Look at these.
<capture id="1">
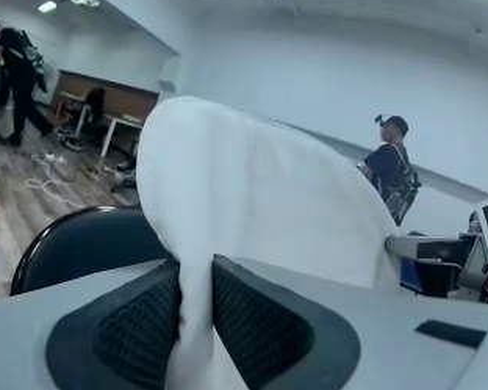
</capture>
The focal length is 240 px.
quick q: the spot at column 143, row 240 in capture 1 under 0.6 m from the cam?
Yep
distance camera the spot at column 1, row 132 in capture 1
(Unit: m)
Roughly 2.05 m from the viewpoint.
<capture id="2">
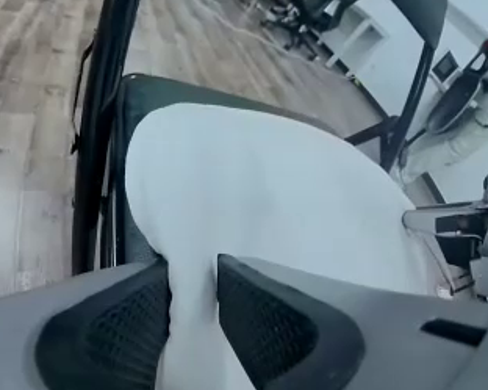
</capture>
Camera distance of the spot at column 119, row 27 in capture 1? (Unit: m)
Approximately 4.01 m.
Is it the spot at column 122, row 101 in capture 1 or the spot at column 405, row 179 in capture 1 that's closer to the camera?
The spot at column 405, row 179 in capture 1 is closer.
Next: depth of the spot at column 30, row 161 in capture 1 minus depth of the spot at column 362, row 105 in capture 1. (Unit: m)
Around -0.75 m, I think.
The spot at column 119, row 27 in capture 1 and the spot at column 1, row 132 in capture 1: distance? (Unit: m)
Close to 3.71 m.
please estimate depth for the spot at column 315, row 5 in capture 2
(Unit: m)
Its depth is about 1.67 m.
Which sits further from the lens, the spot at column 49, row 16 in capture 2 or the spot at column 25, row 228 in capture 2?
The farther one is the spot at column 49, row 16 in capture 2.
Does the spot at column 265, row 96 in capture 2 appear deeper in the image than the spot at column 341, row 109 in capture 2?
Nope
